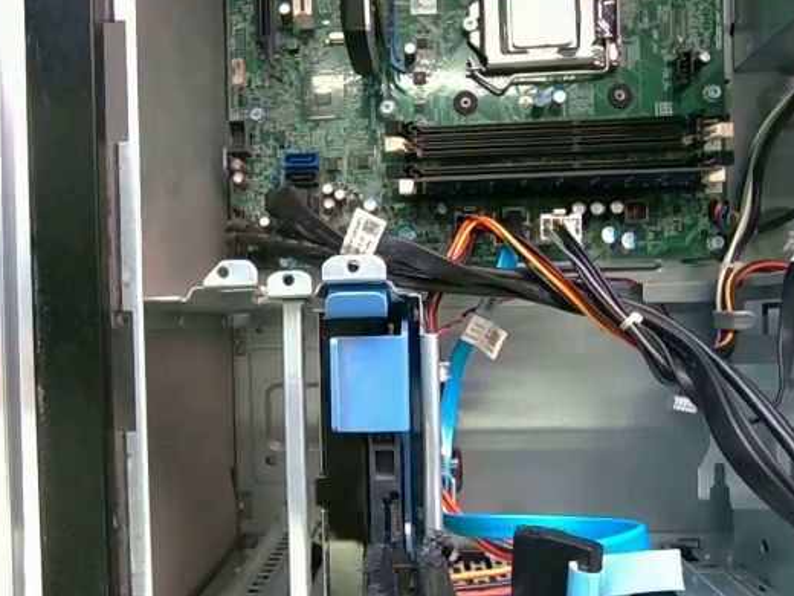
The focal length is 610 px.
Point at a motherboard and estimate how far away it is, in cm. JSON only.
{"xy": [423, 95], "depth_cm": 30.1}
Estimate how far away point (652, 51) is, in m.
0.292
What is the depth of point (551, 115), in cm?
29.6
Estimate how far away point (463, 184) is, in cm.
28.0
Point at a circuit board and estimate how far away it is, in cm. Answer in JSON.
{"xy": [298, 98], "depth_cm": 30.5}
